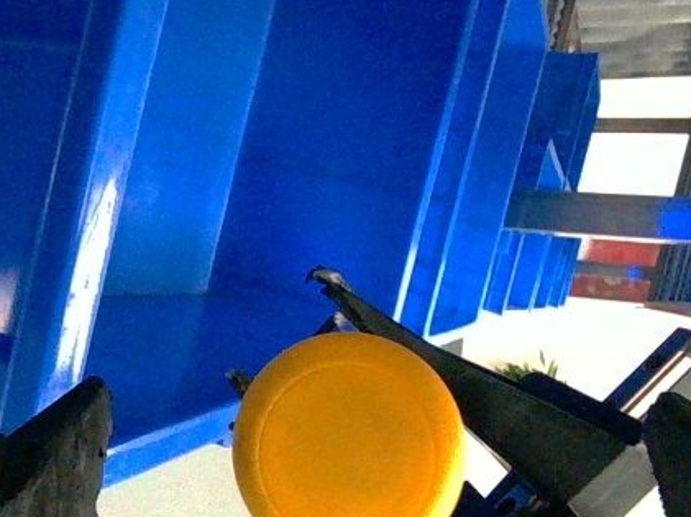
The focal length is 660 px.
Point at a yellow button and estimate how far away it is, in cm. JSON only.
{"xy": [348, 432], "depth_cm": 10.9}
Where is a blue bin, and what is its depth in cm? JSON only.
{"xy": [118, 118], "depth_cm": 19.3}
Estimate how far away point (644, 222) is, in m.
1.063
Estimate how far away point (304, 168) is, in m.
0.576
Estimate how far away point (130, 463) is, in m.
0.251
